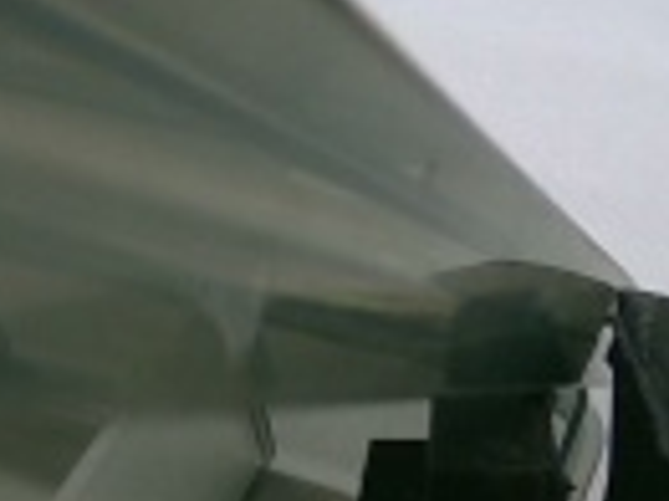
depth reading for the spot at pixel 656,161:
0.21 m
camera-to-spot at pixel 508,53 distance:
0.24 m
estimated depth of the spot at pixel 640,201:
0.20 m
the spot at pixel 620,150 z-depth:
0.21 m
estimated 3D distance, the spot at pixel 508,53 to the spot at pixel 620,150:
0.04 m
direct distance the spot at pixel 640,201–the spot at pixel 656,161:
0.01 m
